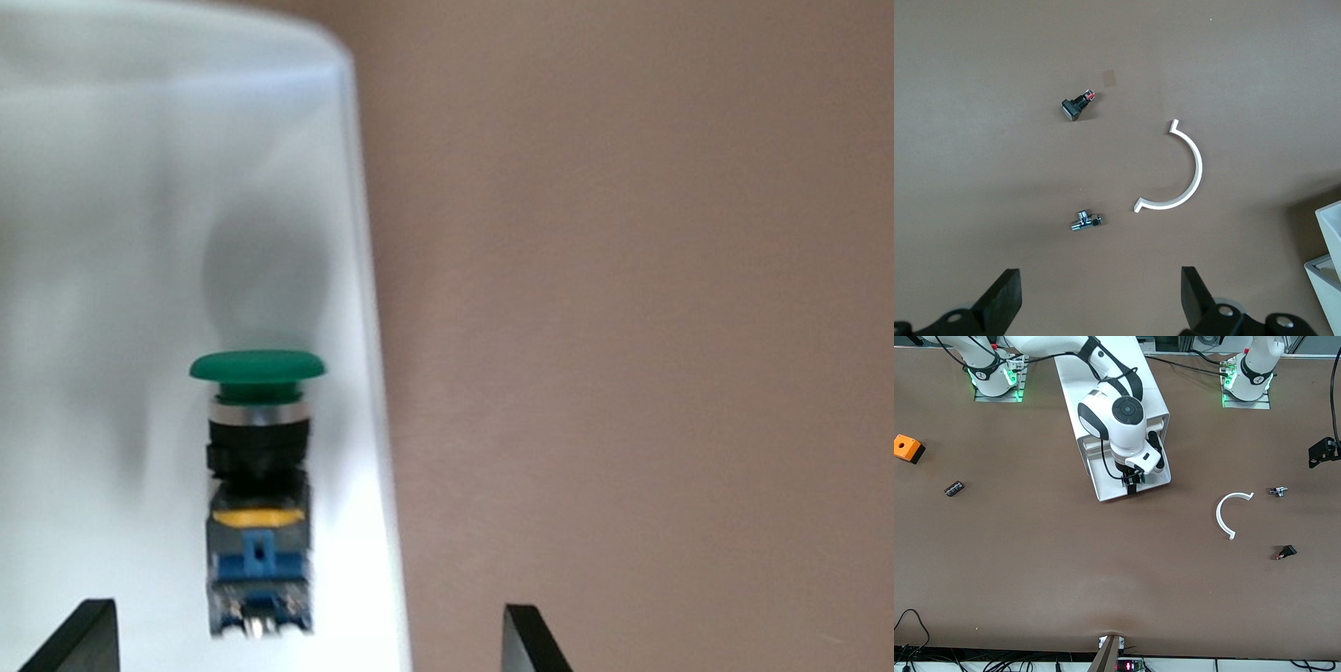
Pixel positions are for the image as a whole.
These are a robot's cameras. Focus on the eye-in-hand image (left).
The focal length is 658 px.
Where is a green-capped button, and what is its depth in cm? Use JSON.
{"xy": [258, 500], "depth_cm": 18.1}
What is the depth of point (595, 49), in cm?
27.4
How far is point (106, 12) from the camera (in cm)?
18.5
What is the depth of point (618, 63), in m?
0.276
